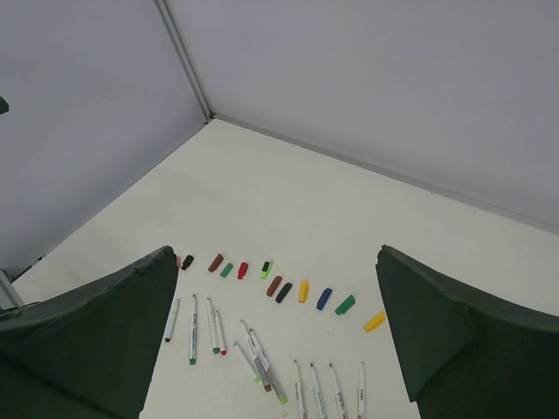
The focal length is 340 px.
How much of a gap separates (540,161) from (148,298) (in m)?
0.665

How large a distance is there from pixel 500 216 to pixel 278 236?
43.9 centimetres

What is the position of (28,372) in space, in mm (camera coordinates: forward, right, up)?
(61, -46, -29)

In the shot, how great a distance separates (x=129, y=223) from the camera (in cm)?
84.8

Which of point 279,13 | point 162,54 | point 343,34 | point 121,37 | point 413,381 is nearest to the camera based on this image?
point 413,381

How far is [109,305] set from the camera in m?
0.089

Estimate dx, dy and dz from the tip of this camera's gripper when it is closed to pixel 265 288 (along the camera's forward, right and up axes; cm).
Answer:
(50.1, -2.9, -12.9)

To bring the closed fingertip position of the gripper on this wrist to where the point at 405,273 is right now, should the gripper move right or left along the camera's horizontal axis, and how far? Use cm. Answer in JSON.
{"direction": "right", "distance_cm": 4.4}

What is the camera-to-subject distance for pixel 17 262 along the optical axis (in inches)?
34.15

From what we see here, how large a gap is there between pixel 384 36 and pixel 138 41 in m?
0.651

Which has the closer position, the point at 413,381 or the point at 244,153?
the point at 413,381

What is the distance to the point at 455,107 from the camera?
592 mm

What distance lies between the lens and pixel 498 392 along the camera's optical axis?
69mm

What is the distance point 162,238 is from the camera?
791 mm

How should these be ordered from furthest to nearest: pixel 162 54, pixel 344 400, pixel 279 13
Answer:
pixel 162 54, pixel 279 13, pixel 344 400

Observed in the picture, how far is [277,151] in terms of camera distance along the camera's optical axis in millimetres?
915

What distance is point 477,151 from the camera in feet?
2.037

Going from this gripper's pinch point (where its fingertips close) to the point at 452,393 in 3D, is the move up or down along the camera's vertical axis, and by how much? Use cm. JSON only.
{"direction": "down", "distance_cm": 2.8}

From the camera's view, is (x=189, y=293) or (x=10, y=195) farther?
(x=10, y=195)

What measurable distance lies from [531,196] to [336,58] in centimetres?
44.8

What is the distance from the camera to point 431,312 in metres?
0.096

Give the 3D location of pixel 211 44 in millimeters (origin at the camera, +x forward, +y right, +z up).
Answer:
(891, -182, 443)

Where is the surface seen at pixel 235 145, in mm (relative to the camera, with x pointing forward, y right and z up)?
(972, -130, 190)

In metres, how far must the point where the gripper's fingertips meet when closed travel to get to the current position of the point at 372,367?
0.458

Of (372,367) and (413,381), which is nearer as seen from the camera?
(413,381)

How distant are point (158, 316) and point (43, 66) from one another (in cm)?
87.7

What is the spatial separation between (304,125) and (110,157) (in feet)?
1.803
